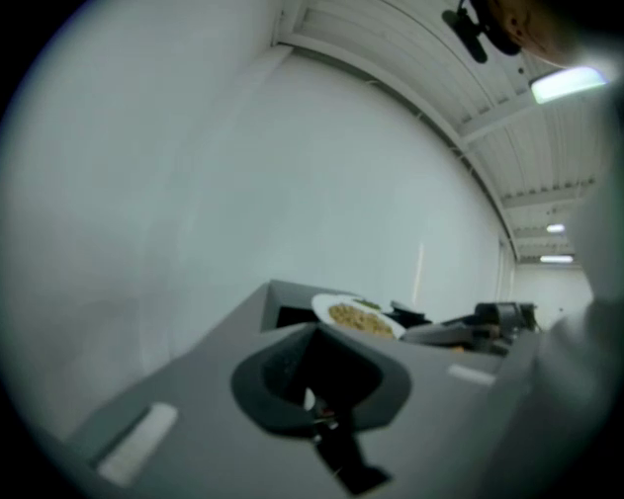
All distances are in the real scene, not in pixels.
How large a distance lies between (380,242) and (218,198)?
784mm

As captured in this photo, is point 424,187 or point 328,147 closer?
point 328,147

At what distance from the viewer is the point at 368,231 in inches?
28.23

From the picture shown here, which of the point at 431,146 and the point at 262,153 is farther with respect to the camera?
the point at 431,146

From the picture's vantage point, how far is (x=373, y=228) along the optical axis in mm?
727

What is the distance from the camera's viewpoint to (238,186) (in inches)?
21.76

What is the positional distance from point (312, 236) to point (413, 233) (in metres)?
0.664

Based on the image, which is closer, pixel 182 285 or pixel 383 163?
pixel 182 285

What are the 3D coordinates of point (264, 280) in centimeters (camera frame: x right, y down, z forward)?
(-19.0, 12.2, 57.3)

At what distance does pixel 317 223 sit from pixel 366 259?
0.298 meters

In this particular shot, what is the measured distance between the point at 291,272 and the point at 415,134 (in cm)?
148.2

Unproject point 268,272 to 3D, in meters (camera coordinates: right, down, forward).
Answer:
(-0.174, 0.091, 0.578)

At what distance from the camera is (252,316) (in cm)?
55.0

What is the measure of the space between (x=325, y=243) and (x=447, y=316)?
1.290 m

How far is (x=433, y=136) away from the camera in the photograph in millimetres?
1029

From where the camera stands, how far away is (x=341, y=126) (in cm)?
70.7

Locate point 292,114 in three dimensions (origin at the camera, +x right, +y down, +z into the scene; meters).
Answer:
(-0.107, -0.717, 0.625)

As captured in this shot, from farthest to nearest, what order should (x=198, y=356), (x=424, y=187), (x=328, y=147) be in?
(x=424, y=187) → (x=328, y=147) → (x=198, y=356)

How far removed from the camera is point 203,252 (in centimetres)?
50.8

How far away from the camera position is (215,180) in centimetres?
52.2

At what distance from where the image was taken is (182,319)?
46.4 centimetres

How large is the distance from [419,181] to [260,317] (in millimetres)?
1288

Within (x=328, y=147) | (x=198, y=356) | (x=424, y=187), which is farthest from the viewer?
(x=424, y=187)
